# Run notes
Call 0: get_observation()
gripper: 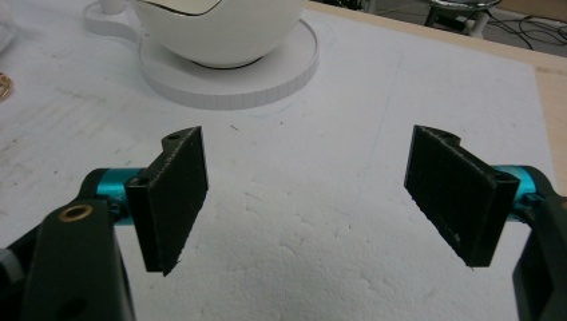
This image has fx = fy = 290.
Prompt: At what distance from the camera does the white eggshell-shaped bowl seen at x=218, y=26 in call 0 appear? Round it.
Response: The depth is 19 cm.

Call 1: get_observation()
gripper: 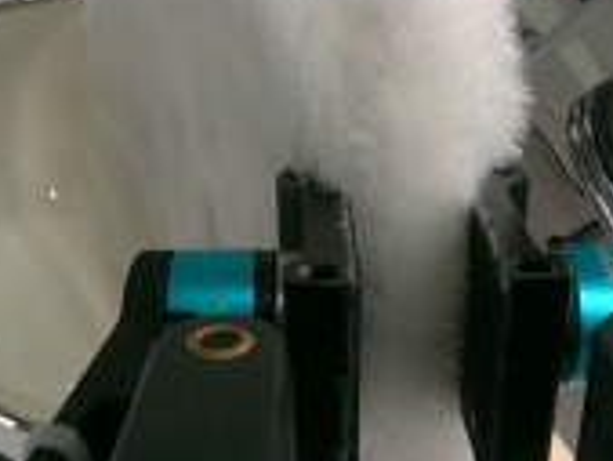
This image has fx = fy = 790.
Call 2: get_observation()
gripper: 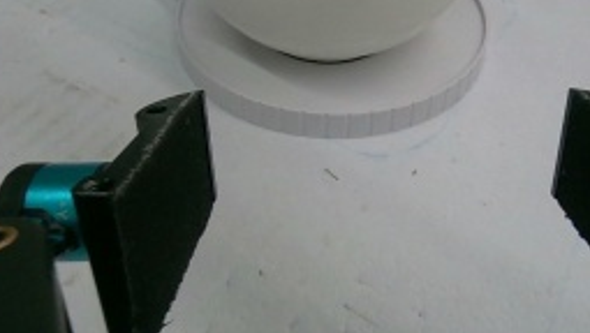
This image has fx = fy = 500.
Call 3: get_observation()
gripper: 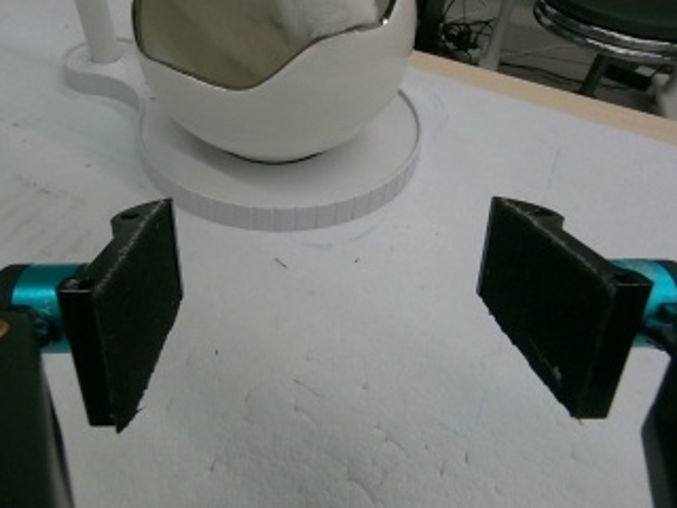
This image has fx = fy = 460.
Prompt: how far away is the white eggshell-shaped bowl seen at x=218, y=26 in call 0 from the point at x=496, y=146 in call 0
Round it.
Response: Around 22 cm, point to point.

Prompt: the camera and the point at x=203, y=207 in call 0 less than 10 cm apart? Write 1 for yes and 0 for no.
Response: 0

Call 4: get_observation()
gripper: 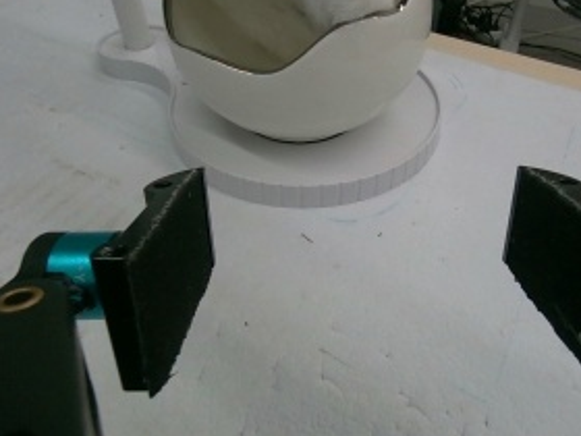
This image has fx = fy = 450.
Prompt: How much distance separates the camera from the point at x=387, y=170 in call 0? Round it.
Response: About 20 cm.

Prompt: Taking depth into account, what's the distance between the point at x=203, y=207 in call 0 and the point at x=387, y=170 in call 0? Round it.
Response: Roughly 12 cm in a straight line.

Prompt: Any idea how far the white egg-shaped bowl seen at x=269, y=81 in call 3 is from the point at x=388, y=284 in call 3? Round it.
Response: roughly 10 cm

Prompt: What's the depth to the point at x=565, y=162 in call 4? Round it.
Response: It's about 25 cm away.

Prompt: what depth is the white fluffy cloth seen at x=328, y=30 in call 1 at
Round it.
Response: The white fluffy cloth seen at x=328, y=30 in call 1 sits about 11 cm away.

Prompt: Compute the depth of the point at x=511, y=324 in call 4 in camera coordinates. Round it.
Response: Estimated at 18 cm.

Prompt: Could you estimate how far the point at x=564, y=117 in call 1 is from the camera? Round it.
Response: It's roughly 203 cm from the lens.

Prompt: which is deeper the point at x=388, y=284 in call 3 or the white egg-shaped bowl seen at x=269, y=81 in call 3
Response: The more distant is the point at x=388, y=284 in call 3.

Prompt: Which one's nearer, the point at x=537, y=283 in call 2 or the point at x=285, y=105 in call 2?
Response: The point at x=537, y=283 in call 2, by the look of it.

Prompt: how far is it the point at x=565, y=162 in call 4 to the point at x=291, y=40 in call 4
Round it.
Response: The distance is about 17 cm.

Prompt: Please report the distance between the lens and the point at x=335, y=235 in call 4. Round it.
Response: That's 22 cm.

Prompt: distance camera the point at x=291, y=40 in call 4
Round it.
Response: Looks like 26 cm.

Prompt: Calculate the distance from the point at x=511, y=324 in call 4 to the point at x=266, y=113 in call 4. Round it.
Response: 14 cm

